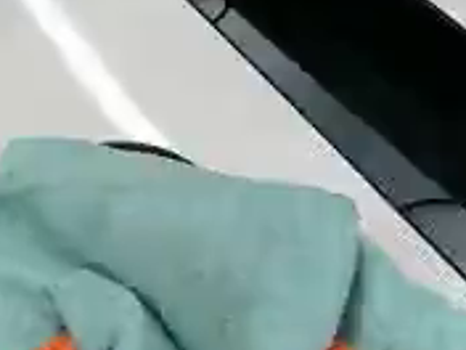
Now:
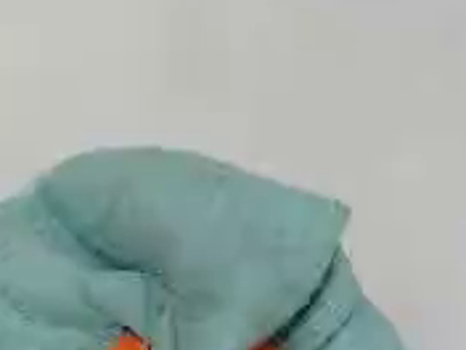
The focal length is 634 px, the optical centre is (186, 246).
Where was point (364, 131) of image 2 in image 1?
out of view
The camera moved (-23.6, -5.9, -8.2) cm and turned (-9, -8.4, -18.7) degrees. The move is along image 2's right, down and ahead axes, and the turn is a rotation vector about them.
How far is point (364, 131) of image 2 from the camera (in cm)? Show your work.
Match in image 1: out of view, so can't triangulate
Estimated depth: about 34.7 cm
